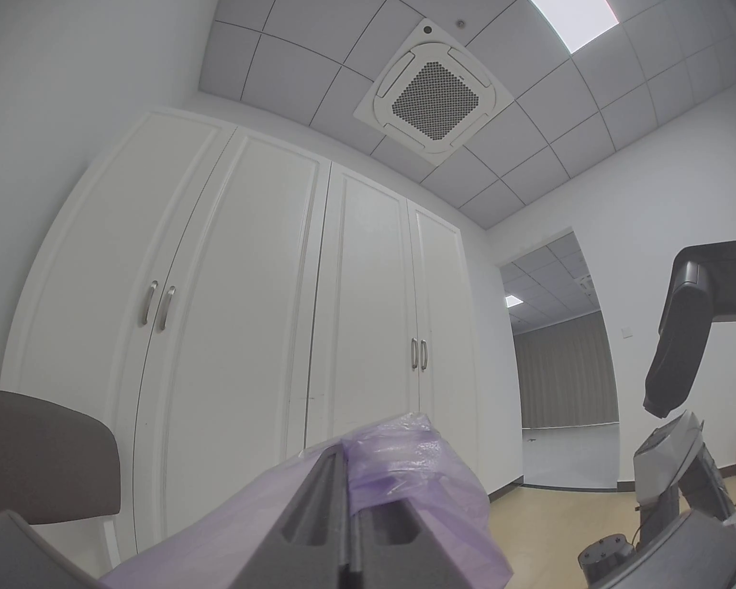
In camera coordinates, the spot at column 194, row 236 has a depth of 56.5 cm.
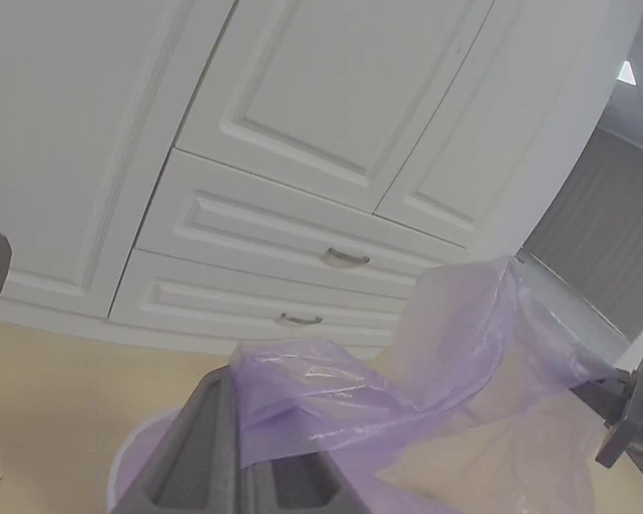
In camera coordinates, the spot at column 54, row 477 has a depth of 37.7 cm.
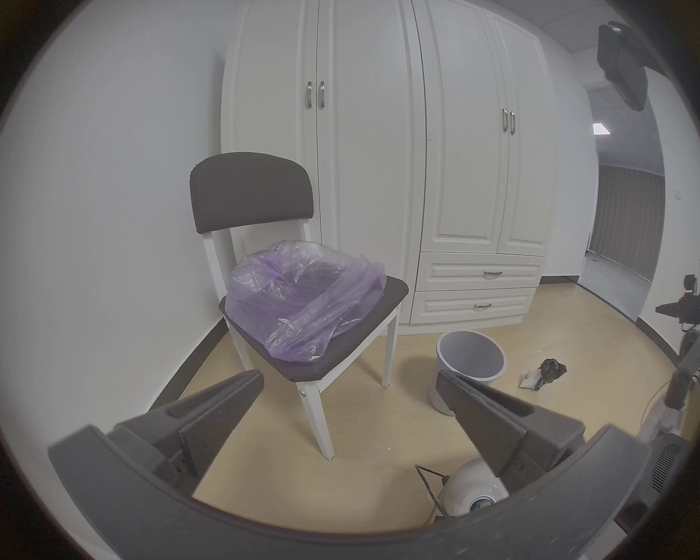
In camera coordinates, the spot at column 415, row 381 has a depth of 67.4 cm.
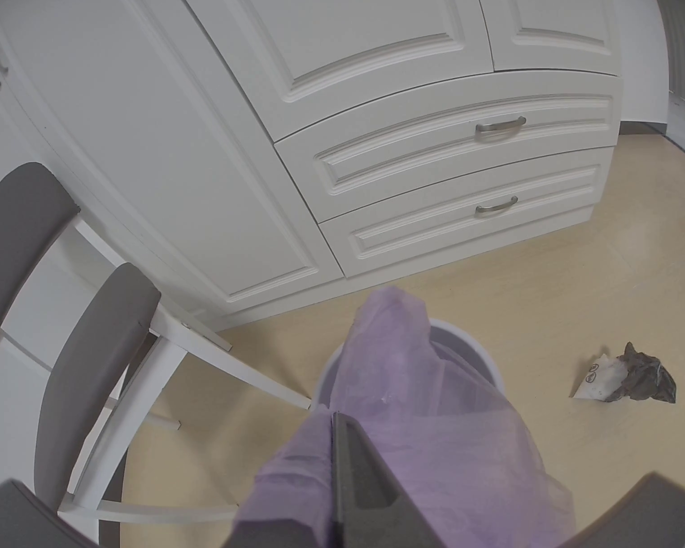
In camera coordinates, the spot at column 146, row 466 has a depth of 47.2 cm.
